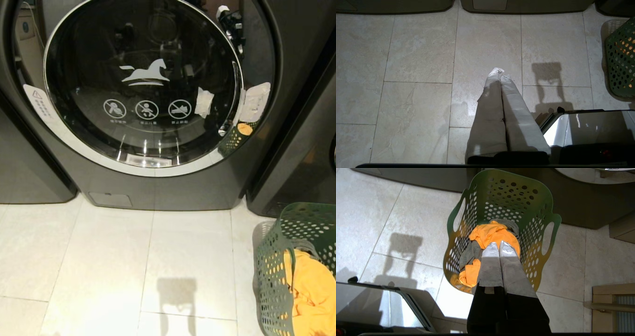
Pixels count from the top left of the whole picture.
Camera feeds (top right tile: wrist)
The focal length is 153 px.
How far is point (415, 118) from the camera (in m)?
0.756
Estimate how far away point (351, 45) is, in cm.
83.5
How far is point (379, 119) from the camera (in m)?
0.759
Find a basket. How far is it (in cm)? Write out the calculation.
Pixel: (621, 58)
Endpoints: (619, 26), (619, 96)
Apparent size = 96 - 26 = 70 px
Physical size ~ 33.1 cm
Distance = focal length * physical size / apparent size = 153 * 33.1 / 70 = 72.3 cm
